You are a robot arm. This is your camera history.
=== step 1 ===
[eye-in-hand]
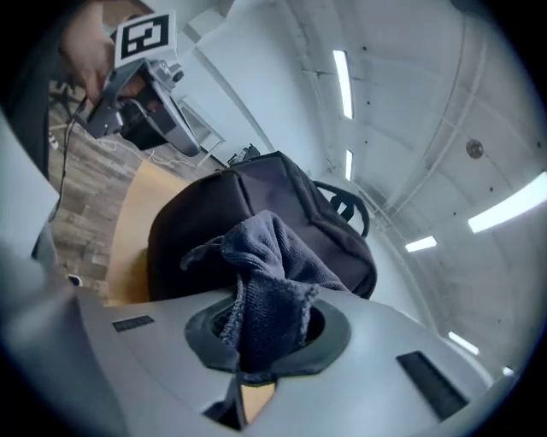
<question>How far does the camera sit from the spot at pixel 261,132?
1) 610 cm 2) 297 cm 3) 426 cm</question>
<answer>2</answer>
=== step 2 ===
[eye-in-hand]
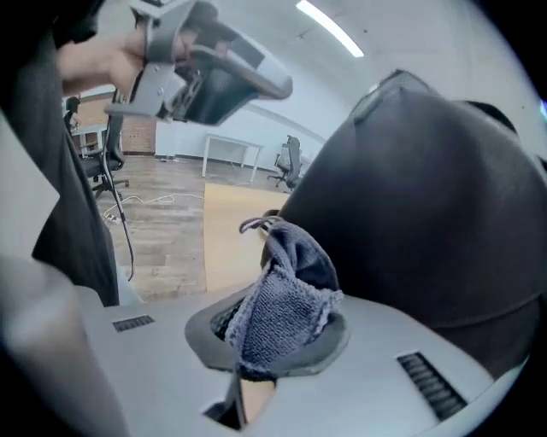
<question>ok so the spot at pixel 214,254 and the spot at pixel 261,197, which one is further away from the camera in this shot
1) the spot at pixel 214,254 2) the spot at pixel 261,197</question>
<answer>2</answer>
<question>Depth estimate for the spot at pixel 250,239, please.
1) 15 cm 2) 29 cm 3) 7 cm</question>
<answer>2</answer>
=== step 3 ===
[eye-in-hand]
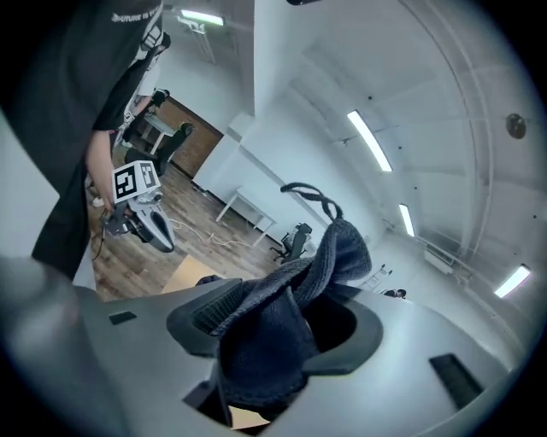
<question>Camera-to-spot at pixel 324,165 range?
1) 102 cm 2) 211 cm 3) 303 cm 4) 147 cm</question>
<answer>3</answer>
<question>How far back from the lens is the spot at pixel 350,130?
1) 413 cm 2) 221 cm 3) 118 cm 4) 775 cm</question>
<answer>2</answer>
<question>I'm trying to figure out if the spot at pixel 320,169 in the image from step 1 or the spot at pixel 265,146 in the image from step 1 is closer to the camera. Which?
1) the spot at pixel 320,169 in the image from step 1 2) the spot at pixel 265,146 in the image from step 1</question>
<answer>2</answer>
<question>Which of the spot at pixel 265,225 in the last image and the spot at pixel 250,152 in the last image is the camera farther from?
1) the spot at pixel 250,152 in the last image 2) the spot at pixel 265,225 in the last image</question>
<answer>2</answer>
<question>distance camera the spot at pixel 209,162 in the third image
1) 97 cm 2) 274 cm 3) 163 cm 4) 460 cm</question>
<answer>2</answer>
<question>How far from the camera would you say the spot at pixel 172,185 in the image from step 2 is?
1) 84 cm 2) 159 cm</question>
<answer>2</answer>
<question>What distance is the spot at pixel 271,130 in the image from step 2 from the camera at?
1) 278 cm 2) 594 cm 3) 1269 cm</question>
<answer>1</answer>
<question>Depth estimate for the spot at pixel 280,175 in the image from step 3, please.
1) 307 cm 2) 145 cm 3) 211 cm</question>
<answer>1</answer>
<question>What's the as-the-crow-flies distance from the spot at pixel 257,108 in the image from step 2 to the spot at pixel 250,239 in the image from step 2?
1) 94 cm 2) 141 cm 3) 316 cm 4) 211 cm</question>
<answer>3</answer>
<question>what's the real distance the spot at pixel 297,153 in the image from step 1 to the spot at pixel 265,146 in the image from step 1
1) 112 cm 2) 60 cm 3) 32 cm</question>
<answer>1</answer>
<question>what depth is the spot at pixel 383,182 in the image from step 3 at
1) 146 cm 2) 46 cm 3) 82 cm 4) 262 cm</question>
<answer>4</answer>
